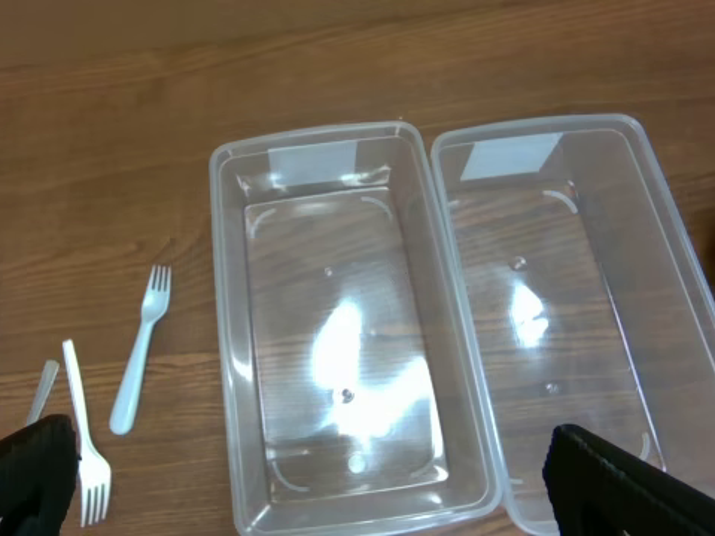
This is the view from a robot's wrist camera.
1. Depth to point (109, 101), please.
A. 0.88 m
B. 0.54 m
B
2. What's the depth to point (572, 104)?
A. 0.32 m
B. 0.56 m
B
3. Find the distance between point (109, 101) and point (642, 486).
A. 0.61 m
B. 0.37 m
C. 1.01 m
A
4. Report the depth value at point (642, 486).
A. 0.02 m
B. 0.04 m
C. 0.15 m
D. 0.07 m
D
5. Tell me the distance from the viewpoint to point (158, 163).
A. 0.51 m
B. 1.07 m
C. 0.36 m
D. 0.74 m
A
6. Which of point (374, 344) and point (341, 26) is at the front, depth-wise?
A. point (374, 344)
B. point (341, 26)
A
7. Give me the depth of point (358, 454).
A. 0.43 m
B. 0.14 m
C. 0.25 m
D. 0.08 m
A
